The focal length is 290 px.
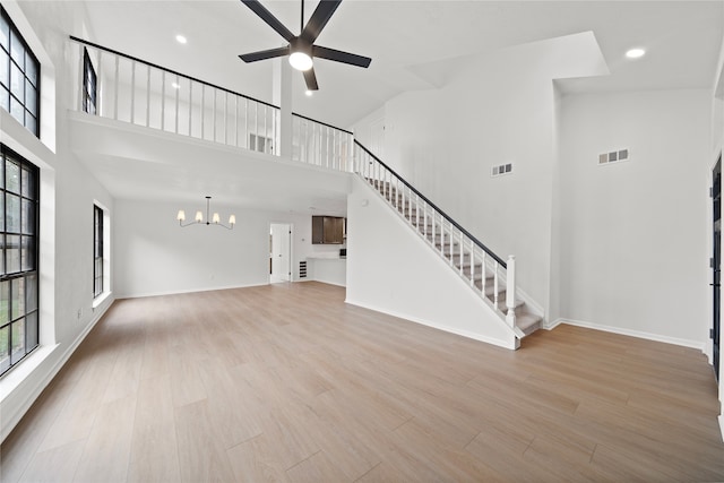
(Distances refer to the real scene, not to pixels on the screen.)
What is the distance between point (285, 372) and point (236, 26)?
16.2ft

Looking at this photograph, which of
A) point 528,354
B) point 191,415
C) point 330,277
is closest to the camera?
point 191,415

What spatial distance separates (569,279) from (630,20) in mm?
3386

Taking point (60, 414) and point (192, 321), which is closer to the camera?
point (60, 414)

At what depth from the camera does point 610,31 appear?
111 inches

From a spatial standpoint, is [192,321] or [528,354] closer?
[528,354]

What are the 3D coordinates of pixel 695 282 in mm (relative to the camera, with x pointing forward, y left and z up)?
(3670, -4286, -524)

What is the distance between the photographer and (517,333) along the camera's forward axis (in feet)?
11.5

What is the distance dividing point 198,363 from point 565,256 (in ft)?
17.5

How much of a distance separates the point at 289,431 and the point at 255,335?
7.22 ft

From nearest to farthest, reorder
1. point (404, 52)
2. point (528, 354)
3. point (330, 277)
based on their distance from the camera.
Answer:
point (528, 354), point (404, 52), point (330, 277)

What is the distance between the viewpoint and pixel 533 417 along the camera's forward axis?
212 cm

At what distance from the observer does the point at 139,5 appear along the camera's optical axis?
407 cm

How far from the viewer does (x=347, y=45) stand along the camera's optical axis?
3982 mm

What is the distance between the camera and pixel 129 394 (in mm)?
2416

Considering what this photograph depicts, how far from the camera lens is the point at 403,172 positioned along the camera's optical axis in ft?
21.5

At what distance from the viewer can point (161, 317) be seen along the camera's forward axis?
15.9 feet

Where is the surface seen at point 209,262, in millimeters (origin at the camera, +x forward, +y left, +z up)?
(7500, 4000, -565)

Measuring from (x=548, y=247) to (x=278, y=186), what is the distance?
14.2ft

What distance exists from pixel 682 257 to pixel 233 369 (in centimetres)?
567

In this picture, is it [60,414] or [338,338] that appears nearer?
[60,414]

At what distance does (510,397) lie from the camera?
7.86 ft

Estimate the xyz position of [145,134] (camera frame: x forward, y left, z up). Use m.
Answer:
(3.46, 2.63, 1.30)
